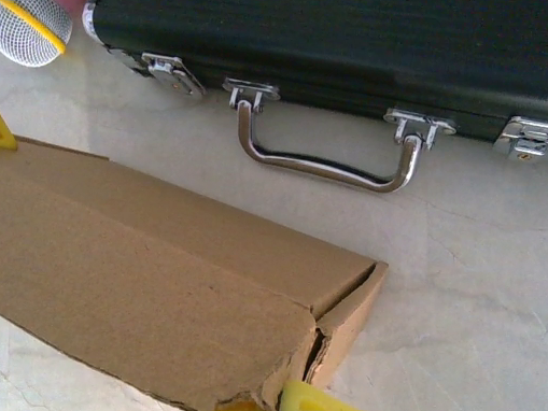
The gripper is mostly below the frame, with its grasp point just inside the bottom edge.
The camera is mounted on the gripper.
- gripper axis vs the box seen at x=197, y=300: inside 5 cm? (yes/no)
- Yes
- gripper axis vs the handle seen at x=309, y=165: inside 1 cm? (yes/no)
- No
- gripper axis vs the black case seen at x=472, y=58: inside 5 cm? (yes/no)
- No
